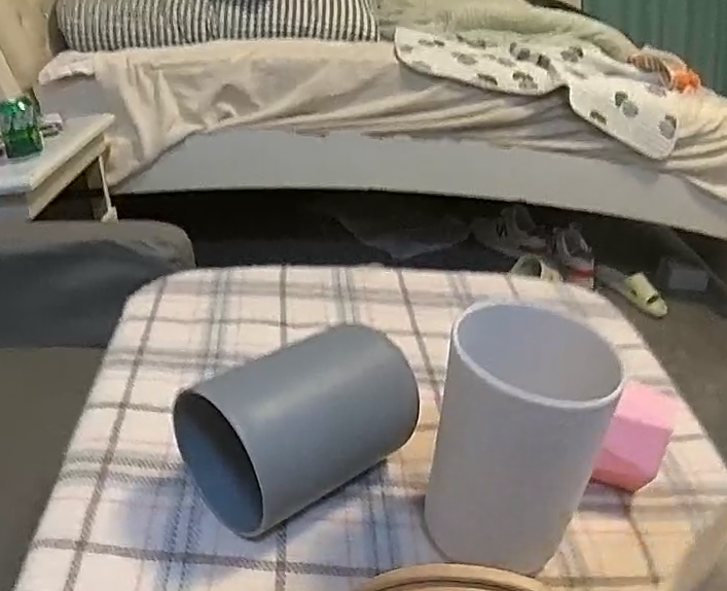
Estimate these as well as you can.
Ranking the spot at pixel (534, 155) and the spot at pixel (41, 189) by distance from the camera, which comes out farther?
The spot at pixel (534, 155)
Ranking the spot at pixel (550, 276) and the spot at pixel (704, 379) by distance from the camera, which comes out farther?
The spot at pixel (550, 276)
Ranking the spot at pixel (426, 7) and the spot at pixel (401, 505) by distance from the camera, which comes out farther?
The spot at pixel (426, 7)
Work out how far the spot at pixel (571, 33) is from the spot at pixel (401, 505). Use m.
1.86 m
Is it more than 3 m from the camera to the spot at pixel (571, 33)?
No
